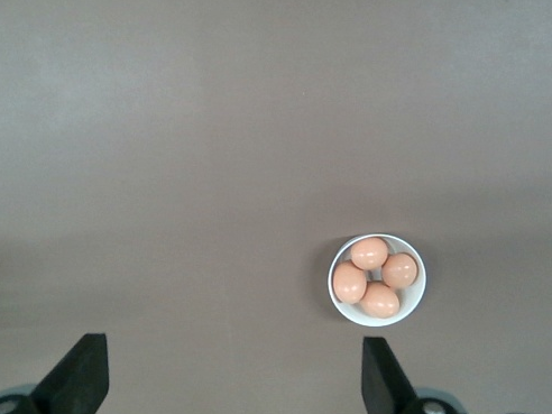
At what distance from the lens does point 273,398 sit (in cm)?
61.7

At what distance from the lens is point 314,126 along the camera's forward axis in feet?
1.79

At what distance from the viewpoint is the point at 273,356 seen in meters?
0.60

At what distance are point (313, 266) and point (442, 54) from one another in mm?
312

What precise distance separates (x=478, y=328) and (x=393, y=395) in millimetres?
546

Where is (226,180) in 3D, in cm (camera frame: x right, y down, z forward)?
(-6.4, -3.5, 55.9)

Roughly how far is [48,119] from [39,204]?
114mm

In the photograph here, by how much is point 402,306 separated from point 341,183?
0.17m

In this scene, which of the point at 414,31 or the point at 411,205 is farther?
the point at 411,205

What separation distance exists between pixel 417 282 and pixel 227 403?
31.4cm

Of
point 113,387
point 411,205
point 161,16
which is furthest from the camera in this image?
point 113,387

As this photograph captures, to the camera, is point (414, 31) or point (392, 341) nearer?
point (414, 31)

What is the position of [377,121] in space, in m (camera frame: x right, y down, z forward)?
(0.127, -0.107, 0.543)

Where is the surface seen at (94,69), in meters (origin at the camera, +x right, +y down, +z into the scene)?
(-0.228, -0.174, 0.533)

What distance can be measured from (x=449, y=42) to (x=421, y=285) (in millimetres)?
301

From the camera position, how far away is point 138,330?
0.60 metres

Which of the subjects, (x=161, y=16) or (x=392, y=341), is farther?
(x=392, y=341)

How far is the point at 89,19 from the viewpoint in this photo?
0.52 meters

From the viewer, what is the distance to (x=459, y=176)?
1.822 ft

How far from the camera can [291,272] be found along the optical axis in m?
0.58

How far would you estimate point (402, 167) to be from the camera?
0.55 m

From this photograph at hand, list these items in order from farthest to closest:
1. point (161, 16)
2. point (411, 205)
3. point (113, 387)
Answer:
point (113, 387) > point (411, 205) > point (161, 16)

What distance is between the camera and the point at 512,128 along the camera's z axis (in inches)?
21.37
